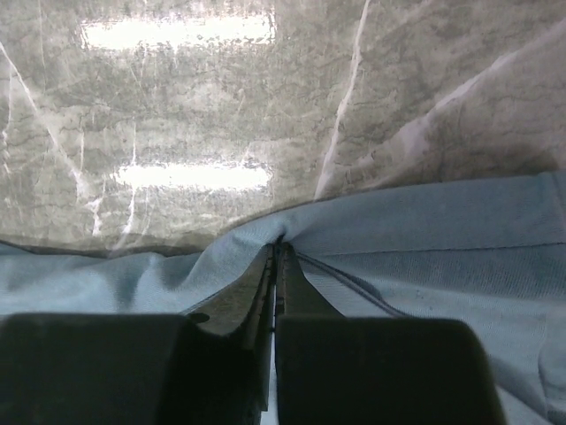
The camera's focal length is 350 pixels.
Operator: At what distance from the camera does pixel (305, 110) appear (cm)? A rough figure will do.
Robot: 13
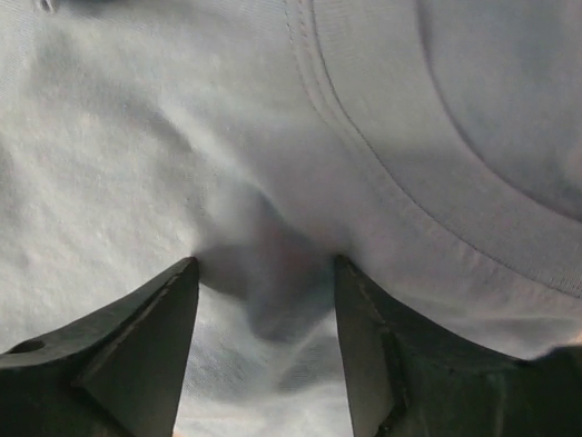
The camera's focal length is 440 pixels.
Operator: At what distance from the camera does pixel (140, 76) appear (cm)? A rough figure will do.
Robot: 13
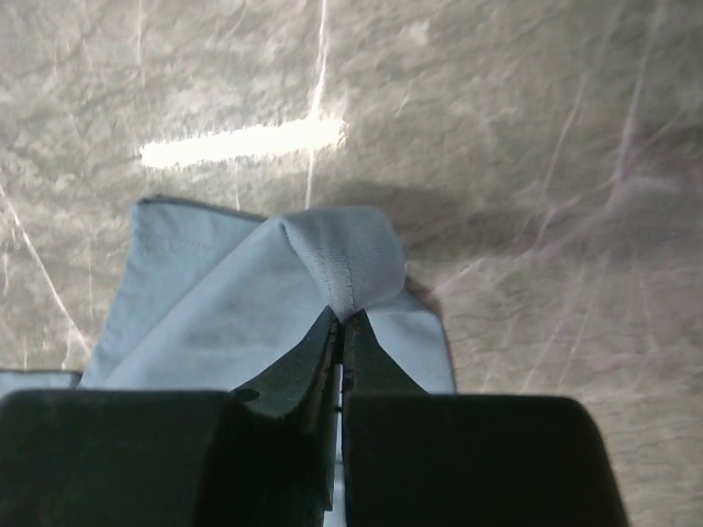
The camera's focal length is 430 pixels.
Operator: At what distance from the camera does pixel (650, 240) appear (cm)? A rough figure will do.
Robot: 16
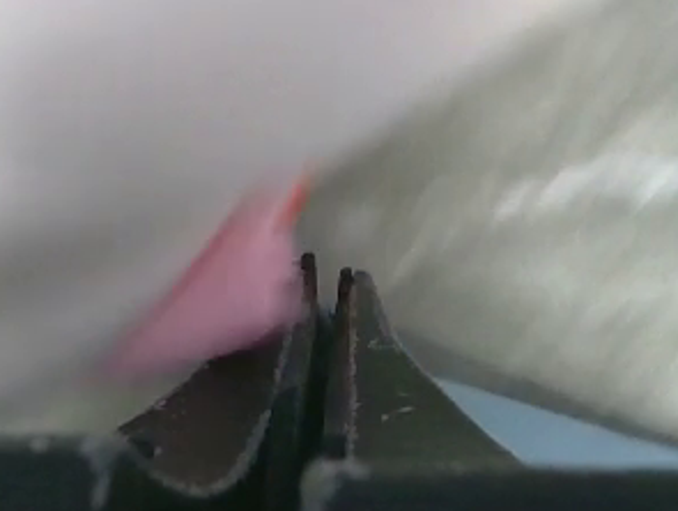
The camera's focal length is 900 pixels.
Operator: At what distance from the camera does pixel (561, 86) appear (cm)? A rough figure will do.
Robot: 18
